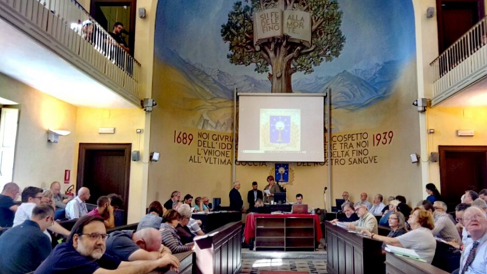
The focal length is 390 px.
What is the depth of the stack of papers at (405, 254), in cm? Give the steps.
Edges: (384, 249), (426, 260)
Physical size: about 34.3 cm
Size in pixels = sqrt((426 - 384)^2 + (260 - 249)^2) = 43 px
Distance from the camera = focal length * physical size / size in pixels = 390 * 34.3 / 43 = 311.1 cm
